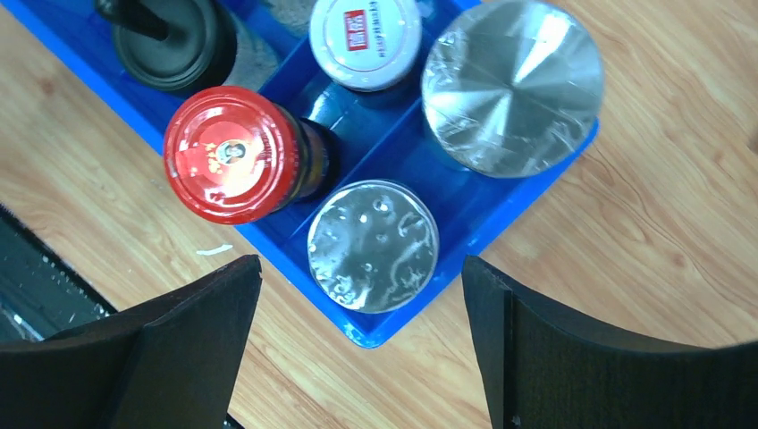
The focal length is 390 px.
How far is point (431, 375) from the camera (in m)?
0.33
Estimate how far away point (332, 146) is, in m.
0.30
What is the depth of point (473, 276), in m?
0.13
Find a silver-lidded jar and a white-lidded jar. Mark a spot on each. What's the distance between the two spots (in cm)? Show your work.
Silver-lidded jar: pixel (372, 234), depth ≈ 16.1 cm
White-lidded jar: pixel (364, 30), depth ≈ 20.6 cm
Gap in the image plane ≈ 10.7 cm
Depth gap = 20.6 − 16.1 = 4.5 cm
Total distance = √(gap in the image plane² + depth gap²) = √(10.7² + 4.5²) = 11.6 cm
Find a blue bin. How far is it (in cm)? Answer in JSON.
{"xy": [301, 88], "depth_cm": 30.7}
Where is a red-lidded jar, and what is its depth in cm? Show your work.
Location: (248, 163)
Opposite edges: (214, 222), (274, 104)
Span in pixels = √((274 − 214)² + (222 − 104)²) = 132 px
Actual span ≈ 6.3 cm
Depth = focal length × actual span ÷ span in pixels = 390 × 6.3 ÷ 132 = 18.6 cm
